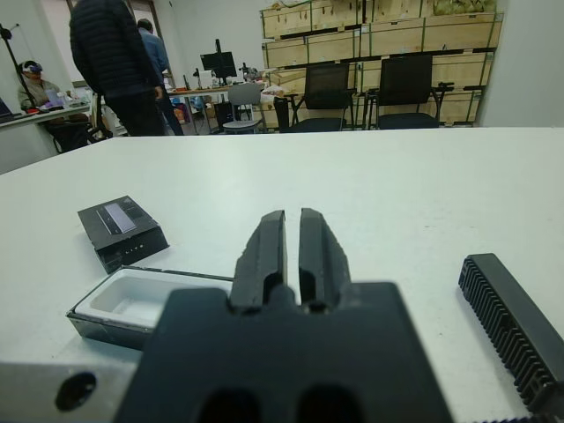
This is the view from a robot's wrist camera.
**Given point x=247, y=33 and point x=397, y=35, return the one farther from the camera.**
point x=247, y=33

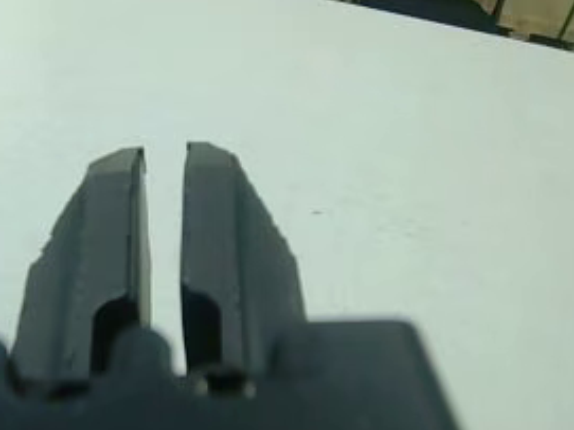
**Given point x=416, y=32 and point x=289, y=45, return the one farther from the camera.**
point x=416, y=32

